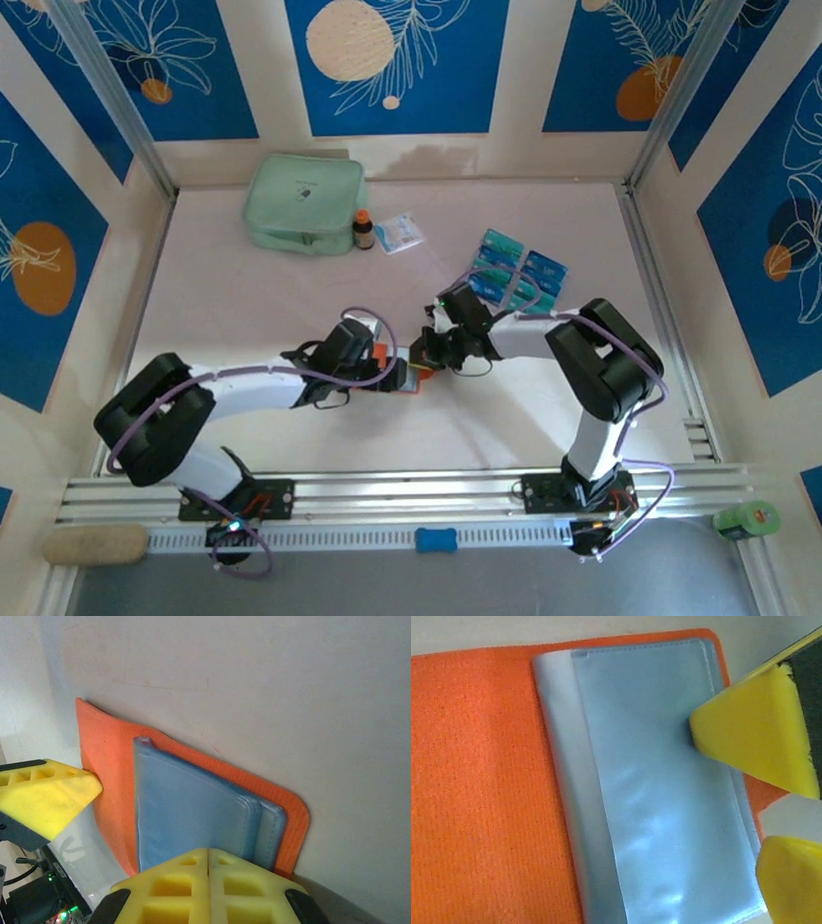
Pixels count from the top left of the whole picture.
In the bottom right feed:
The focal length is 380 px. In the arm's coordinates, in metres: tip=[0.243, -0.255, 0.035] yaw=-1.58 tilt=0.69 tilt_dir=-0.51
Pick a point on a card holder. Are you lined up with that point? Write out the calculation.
Card holder: pixel (662, 785)
Spot straight below the gripper: (545, 844)
Error right in the picture ≈ 0.038 m
Error up in the picture ≈ 0.016 m
Picture right, in the arm's axes = (cos(yaw), sin(yaw)) = (cos(-1.58), sin(-1.58)) = (-0.009, -1.000)
Picture up, in the arm's axes = (-sin(yaw), cos(yaw)) = (1.000, -0.009)
Move = error right · picture right + error up · picture up = 0.038 · (-0.009, -1.000) + 0.016 · (1.000, -0.009) = (0.016, -0.038) m
Goal = tip + move = (0.243, -0.255) + (0.016, -0.038) = (0.259, -0.293) m
Distance to move = √(0.016² + (-0.038)²) = 0.041 m
Lined up (within 0.02 m)? 0.041 ≥ 0.02, so no
